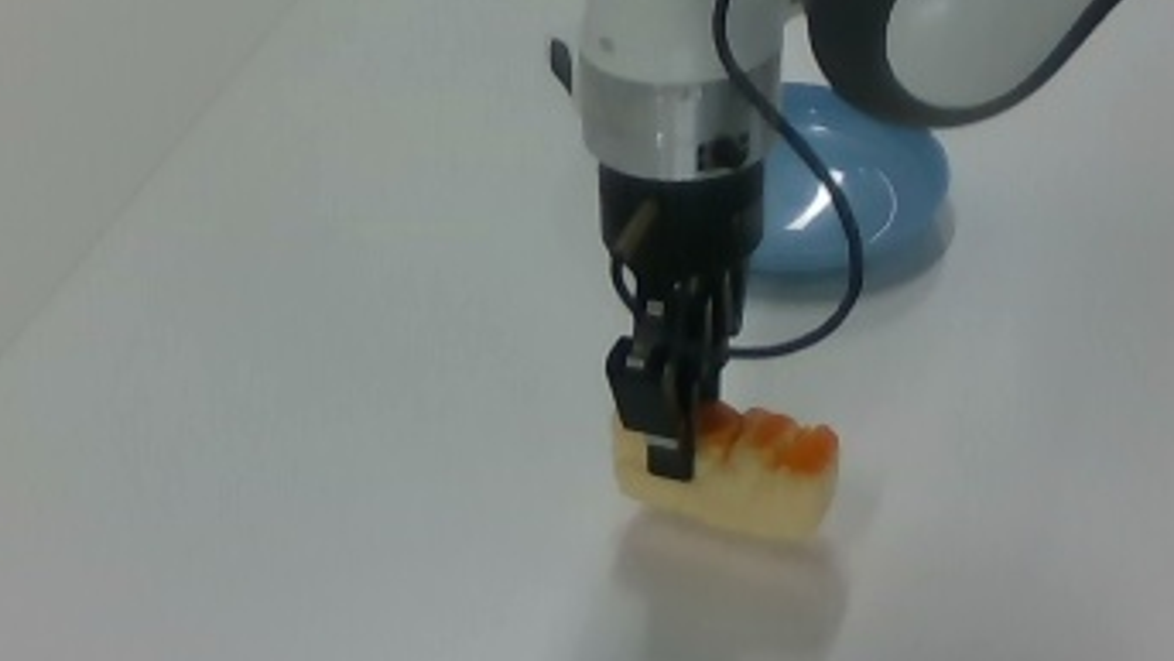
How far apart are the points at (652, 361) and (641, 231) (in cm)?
5.8
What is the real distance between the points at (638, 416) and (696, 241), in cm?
9.8
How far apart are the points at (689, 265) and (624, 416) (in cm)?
8.3
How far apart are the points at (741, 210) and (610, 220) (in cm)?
5.7
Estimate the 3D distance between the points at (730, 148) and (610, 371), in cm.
11.9
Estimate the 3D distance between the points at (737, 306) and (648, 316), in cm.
9.8
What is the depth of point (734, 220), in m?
0.911
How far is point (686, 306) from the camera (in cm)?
94.3
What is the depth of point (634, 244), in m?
0.922
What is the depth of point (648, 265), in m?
0.923
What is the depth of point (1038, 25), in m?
0.757
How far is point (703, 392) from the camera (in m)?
1.023
